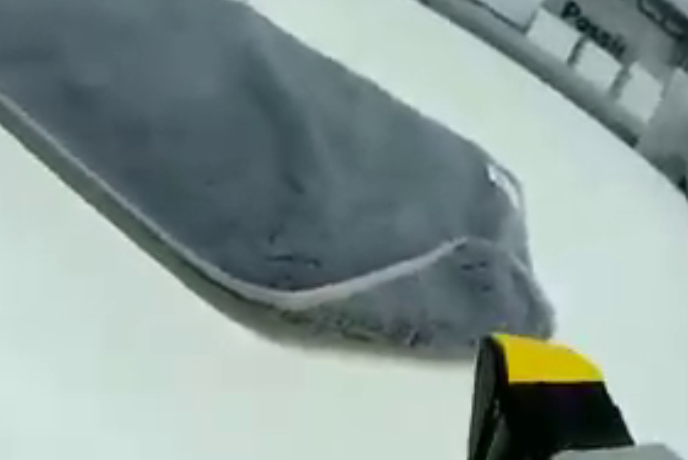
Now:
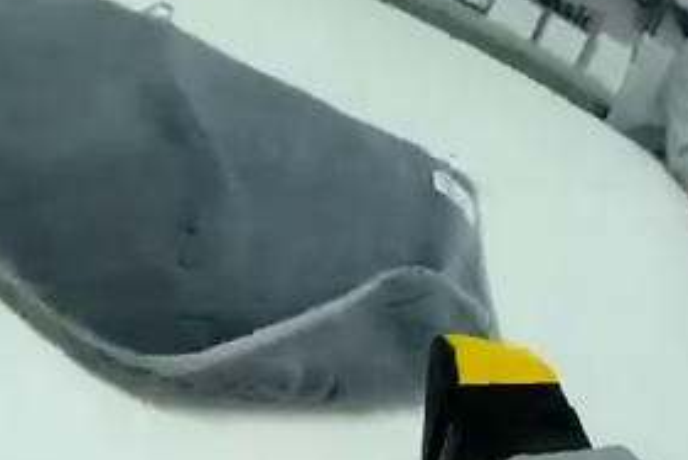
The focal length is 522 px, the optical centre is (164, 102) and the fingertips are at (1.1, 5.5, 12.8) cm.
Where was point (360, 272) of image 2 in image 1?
[431, 237]
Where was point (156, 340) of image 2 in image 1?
[257, 274]
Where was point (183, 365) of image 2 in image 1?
[282, 298]
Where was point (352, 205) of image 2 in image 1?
[419, 182]
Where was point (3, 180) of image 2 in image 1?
[106, 122]
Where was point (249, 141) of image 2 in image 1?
[327, 116]
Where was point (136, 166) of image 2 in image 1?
[226, 124]
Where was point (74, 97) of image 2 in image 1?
[166, 59]
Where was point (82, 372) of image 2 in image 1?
[188, 293]
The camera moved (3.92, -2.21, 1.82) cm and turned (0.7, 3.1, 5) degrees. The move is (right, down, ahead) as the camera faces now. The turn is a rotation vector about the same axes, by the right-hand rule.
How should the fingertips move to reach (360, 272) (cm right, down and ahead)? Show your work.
Same point in image 1: (431, 237)
Lens distortion: noticeable, but triangulation still works here
With the camera's turn undone = (431, 237) rotated by (-0.7, -3.1, -5) degrees = (408, 218)
Shift in y = 218 - 272 = -54 px
Pixels from centre = 218 - 102 = 116 px
Depth = (focal length × move down - pixels from centre × move ahead) / shift = (522 × (-2.21) - 116 × 1.82) / (-54) = (-1153.62 - 211.12) / (-54) = -1364.74 / (-54) = 25.3 cm
Right of the camera ≈ 10.4 cm
Down from the camera ≈ 9.0 cm
Offset = (right, down, depth) - fingertips = (10.4, 9.0, 25.3) - (1.1, 5.5, 12.8) = (9.3, 3.5, 12.5) cm
Between the fingers? no
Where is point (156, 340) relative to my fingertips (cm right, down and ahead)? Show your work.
Same point in image 1: (257, 274)
Lens distortion: too large to triangulate
Depth ≈ 19.7 cm
Right of the camera ≈ -0.3 cm
Down from the camera ≈ 9.7 cm
Offset = (right, down, depth) - fingertips = (-0.3, 9.7, 19.7) - (1.1, 5.5, 12.8) = (-1.4, 4.2, 6.9) cm
Between the fingers? no
